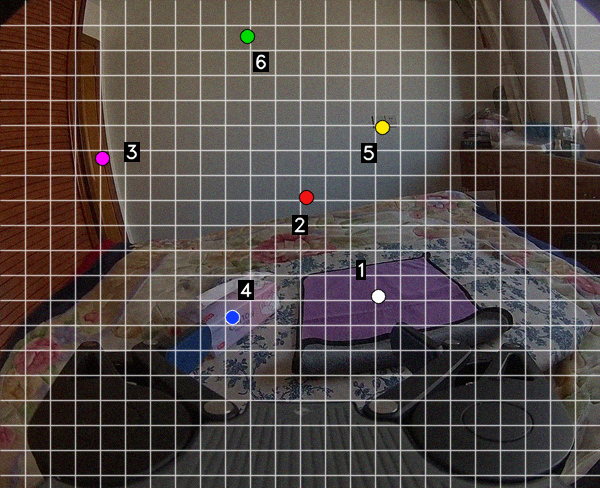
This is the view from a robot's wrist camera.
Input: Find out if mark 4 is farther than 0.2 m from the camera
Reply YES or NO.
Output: YES
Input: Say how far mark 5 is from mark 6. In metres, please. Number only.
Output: 1.11
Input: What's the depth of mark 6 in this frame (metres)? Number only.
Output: 1.39
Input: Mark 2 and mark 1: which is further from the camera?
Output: mark 2
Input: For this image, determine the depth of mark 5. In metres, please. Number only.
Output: 1.68
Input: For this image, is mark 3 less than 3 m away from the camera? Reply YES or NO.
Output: YES
